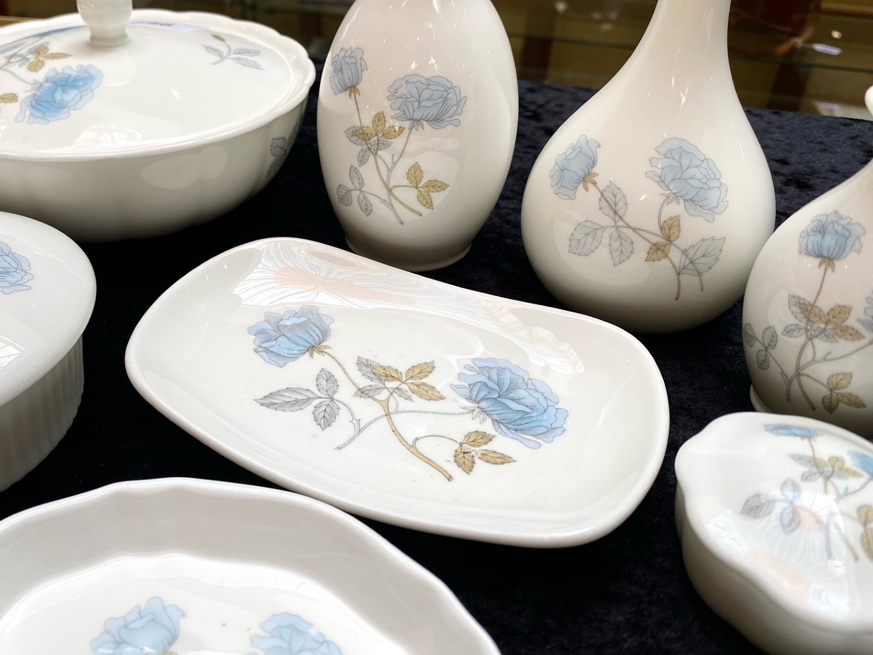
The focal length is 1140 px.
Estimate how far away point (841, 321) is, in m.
0.309
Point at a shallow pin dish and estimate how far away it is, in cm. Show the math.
Pixel: (408, 392)
Edges: (139, 324), (660, 461)
Size in pixels = √((660 − 139)² + (461 − 324)²) = 539 px
True size ≈ 16.3 cm
Distance from the camera = focal length × true size / size in pixels = 1140 × 16.3 / 539 = 34.5 cm
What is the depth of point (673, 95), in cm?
34.2
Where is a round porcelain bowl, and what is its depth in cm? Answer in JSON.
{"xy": [117, 170], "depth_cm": 36.5}
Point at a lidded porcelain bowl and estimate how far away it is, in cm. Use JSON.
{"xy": [112, 116], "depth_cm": 38.0}
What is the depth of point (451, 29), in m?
0.363
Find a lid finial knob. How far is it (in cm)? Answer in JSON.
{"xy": [105, 8], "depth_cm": 39.7}
